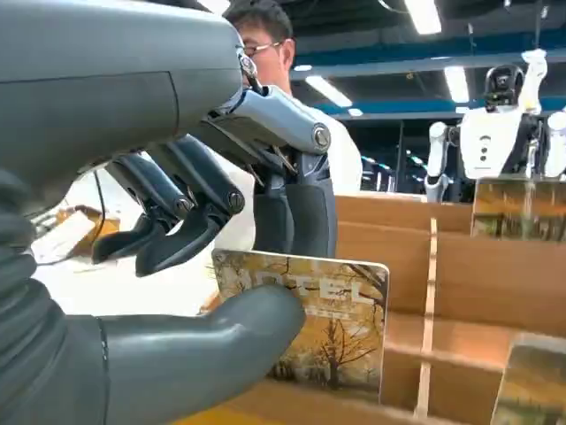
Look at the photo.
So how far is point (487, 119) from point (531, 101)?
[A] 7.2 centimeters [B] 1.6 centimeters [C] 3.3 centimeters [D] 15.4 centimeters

D

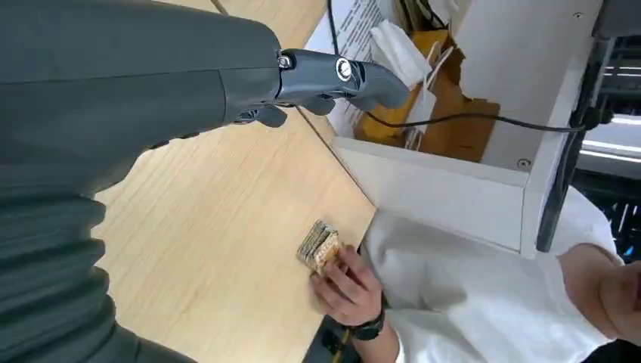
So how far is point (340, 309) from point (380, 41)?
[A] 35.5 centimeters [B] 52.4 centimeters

A

